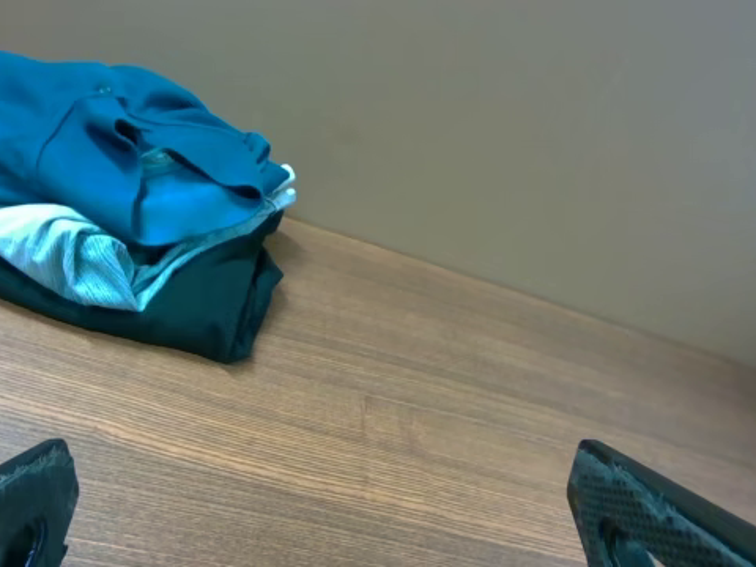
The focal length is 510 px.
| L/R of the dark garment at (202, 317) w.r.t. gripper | Left |
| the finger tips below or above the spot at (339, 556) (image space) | Above |
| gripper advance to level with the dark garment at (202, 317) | 24 cm |
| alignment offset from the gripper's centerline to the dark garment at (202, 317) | Left: 9 cm, down: 10 cm |
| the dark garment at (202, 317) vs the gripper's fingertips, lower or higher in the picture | Higher |
